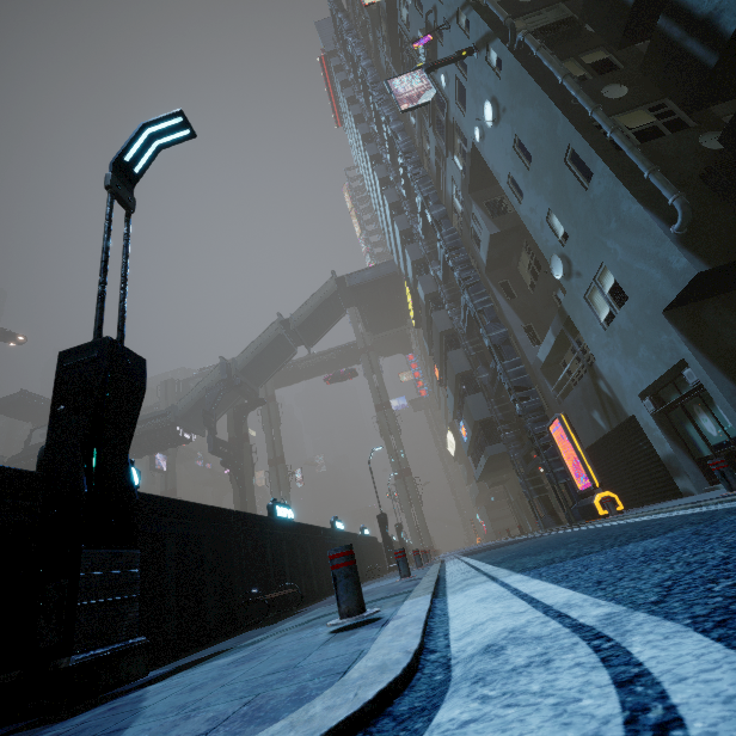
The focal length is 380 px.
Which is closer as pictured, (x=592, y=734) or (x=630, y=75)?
(x=592, y=734)

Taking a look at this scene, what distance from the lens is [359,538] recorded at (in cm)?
1799

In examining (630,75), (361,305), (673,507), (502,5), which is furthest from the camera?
(361,305)

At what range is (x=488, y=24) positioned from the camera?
13189 millimetres

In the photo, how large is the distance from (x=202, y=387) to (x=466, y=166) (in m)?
30.7

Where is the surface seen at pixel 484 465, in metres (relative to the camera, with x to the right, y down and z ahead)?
(6.79, 5.68, 22.35)

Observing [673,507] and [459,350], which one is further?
[459,350]

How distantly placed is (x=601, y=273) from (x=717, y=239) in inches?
123

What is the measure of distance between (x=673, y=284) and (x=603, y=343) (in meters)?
3.59

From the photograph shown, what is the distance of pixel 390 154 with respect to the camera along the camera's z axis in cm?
2856

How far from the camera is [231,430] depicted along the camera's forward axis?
40930mm

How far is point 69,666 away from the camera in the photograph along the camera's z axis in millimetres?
2511

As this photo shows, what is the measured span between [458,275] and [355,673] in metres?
18.6

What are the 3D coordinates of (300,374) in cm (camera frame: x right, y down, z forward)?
(-1051, 102, 5930)

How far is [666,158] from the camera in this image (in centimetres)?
941

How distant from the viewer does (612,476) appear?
14.4 m

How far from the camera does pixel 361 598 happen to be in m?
3.20

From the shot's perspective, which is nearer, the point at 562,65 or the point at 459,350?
the point at 562,65

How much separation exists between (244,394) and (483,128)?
32130 millimetres

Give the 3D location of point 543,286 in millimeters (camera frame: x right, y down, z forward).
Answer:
(8328, -3897, 18335)

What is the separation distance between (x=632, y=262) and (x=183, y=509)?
37.4 feet

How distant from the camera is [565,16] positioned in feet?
42.1

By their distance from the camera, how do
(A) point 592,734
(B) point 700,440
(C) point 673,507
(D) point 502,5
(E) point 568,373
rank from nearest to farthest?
(A) point 592,734 → (C) point 673,507 → (B) point 700,440 → (D) point 502,5 → (E) point 568,373
